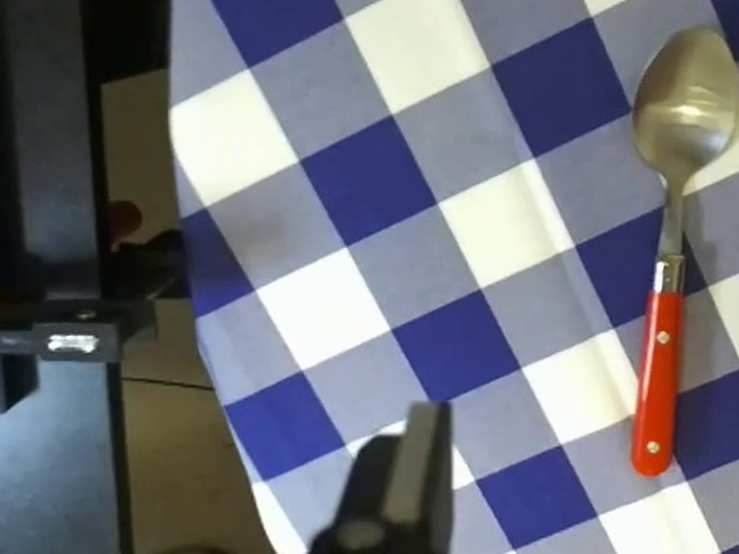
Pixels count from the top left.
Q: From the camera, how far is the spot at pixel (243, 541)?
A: 1458 millimeters.
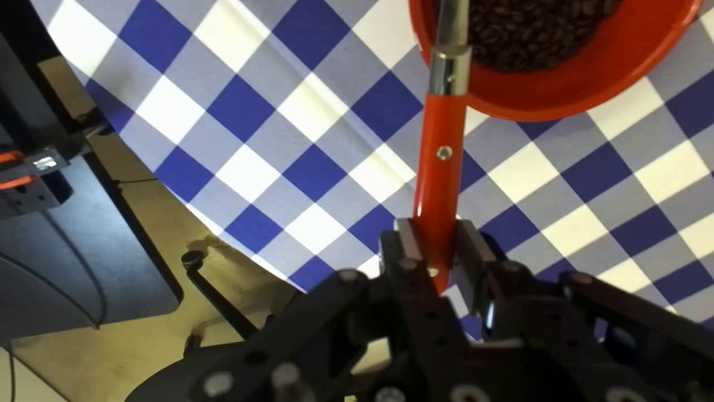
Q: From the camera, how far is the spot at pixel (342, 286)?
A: 114 millimeters.
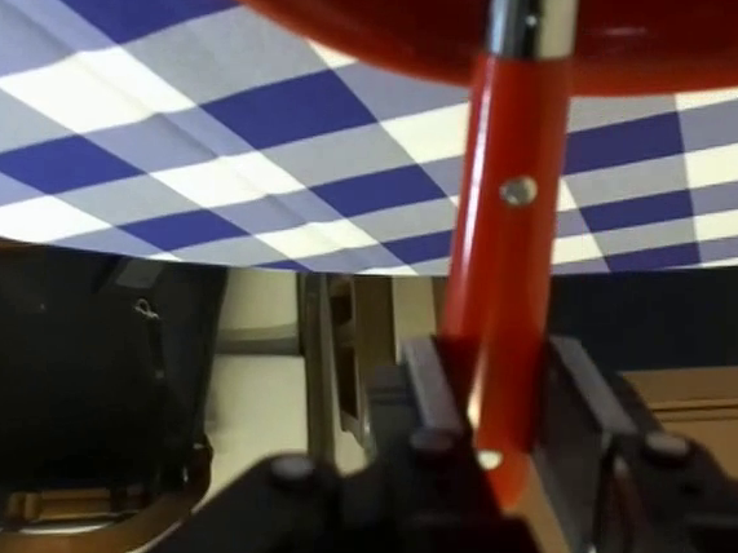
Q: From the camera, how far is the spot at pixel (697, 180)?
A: 366 millimeters.
